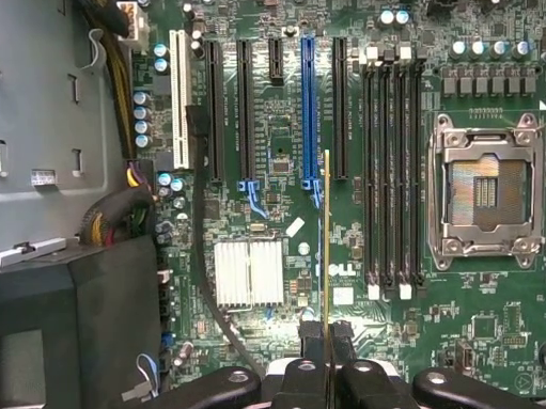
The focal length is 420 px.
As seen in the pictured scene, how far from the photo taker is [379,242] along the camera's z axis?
0.904ft

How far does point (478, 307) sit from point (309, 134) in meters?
0.164

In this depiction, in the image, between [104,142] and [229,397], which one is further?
[104,142]

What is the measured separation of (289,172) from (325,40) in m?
0.089

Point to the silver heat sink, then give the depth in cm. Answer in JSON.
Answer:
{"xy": [248, 272], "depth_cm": 27.7}

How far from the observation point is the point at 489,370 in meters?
0.280

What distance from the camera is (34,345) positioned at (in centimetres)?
16.2

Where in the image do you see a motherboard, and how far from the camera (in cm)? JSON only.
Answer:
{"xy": [310, 301], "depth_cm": 28.4}

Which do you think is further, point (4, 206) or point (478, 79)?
point (478, 79)

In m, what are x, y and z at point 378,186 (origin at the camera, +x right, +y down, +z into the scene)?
(0.070, -0.012, 0.274)

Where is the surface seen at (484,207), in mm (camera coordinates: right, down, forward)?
(140, 2, 269)

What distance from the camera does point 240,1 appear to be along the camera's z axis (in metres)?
0.274

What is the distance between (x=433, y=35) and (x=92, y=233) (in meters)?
0.237

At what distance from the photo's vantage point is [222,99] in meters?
0.277

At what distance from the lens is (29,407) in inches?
6.39

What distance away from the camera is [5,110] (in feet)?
0.568

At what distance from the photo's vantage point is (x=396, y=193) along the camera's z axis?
10.73 inches

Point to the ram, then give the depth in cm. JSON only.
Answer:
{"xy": [371, 183], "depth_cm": 27.4}

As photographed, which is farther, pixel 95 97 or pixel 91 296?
pixel 95 97

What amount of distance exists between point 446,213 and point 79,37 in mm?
241
